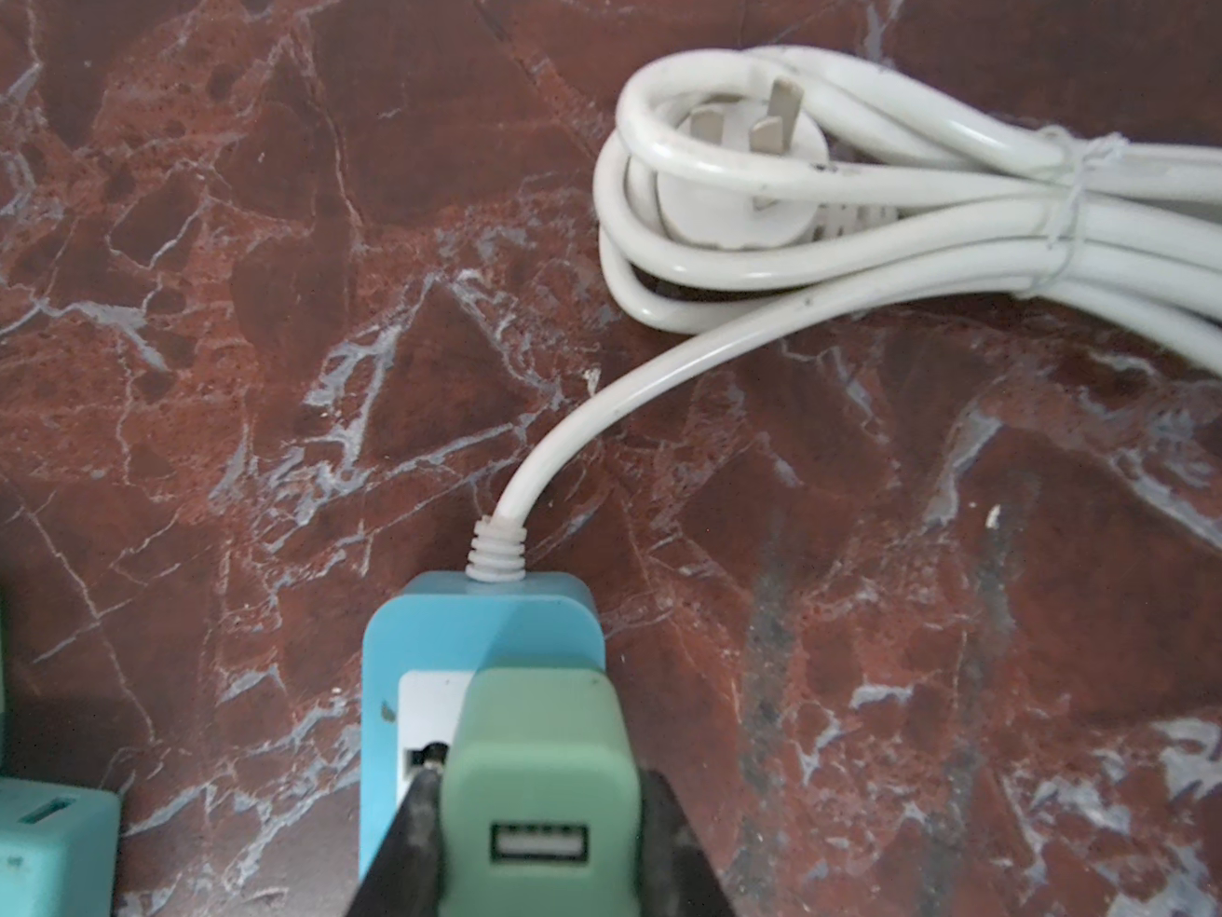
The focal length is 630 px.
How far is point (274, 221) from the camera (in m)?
0.166
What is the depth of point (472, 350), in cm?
16.2
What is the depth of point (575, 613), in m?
0.125
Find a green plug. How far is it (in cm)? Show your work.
Position in the image: (544, 779)
Endpoints: (443, 831), (639, 831)
Apparent size = 639 - 443 = 196 px
Physical size ≈ 2.5 cm
Depth = focal length * physical size / apparent size = 630 * 2.5 / 196 = 8.0 cm
